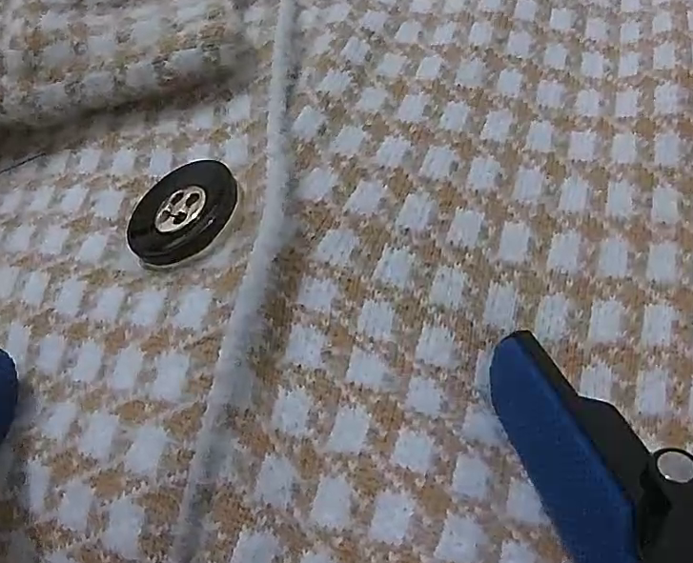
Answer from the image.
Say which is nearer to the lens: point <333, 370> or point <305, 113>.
Point <333, 370>
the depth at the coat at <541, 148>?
About 5.3 inches
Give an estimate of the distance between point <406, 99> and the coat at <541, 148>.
About 1.5 inches
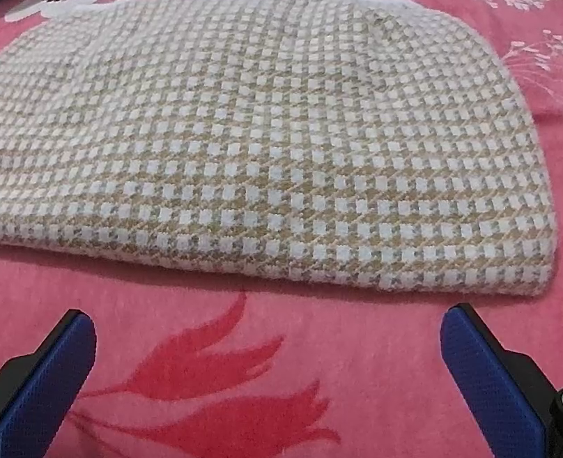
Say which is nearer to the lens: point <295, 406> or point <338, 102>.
Point <295, 406>
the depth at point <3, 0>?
About 22.3 inches
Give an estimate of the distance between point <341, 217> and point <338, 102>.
About 3.3 inches
